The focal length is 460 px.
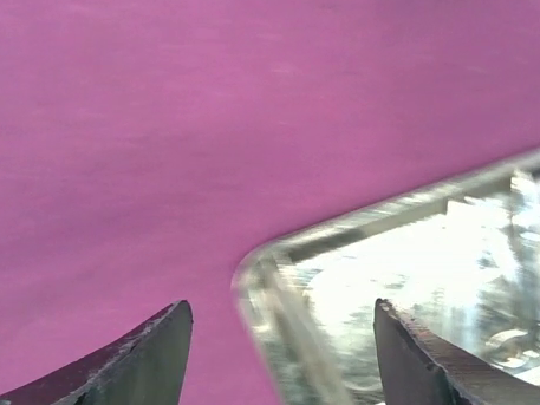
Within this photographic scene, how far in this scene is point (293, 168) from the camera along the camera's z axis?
0.27 meters

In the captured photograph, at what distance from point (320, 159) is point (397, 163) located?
4.6 cm

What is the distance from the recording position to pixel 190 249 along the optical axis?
0.929 feet

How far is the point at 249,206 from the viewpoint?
0.28 m

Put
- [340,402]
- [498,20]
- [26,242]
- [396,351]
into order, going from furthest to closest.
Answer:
1. [340,402]
2. [26,242]
3. [498,20]
4. [396,351]

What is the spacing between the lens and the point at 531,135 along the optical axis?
0.873 ft

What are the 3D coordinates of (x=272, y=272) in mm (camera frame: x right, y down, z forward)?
(2, 44, 286)

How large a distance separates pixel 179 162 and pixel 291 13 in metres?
0.10

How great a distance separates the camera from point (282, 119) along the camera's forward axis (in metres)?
0.27

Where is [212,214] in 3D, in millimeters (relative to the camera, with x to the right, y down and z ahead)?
(-34, 7, 278)

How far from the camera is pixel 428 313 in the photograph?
29.3cm

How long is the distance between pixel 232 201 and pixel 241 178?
0.58 inches

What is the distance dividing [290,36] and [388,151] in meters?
0.09

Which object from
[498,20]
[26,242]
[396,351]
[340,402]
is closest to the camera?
[396,351]

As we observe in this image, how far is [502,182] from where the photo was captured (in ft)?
0.89

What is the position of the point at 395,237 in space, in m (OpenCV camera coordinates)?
(0.078, 0.022, 0.281)

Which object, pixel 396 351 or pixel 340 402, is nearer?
pixel 396 351

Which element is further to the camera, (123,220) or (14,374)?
(14,374)

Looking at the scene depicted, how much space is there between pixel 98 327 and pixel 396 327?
234mm

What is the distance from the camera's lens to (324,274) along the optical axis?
0.941ft

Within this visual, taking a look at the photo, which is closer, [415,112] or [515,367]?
[415,112]

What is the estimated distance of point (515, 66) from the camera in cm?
25.7

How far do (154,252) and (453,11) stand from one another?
8.68 inches
